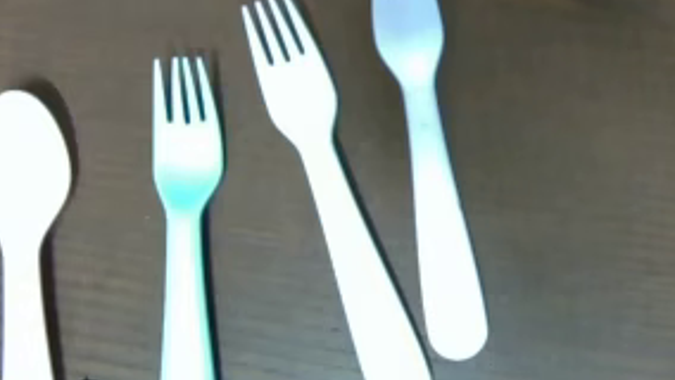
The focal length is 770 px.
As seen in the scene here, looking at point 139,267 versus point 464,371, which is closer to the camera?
point 464,371

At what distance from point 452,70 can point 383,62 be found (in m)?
0.027

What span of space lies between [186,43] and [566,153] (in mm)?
152

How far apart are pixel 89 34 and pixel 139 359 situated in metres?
0.125

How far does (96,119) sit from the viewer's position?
31.3 centimetres

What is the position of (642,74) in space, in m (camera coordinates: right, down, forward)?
(0.118, -0.044, 0.282)

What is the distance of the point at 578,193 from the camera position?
0.282 m

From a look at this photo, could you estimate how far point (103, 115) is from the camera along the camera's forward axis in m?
0.312

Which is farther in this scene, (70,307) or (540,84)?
(70,307)

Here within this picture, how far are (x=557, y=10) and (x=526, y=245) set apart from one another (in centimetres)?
9.2

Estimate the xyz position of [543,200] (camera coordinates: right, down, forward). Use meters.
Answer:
(0.078, 0.004, 0.284)

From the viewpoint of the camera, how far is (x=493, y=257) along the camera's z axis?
28.6 centimetres

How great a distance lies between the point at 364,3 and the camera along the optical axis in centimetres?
30.0

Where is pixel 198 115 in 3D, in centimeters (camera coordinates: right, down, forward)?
(-5.0, -2.9, 30.4)

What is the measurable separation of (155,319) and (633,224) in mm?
181

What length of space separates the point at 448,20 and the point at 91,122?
0.141 meters

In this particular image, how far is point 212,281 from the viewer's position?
11.86 inches

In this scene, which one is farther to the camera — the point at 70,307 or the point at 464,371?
the point at 70,307

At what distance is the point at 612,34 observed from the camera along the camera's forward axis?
0.934 feet

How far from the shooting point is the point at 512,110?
288 millimetres

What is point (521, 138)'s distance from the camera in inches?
11.31
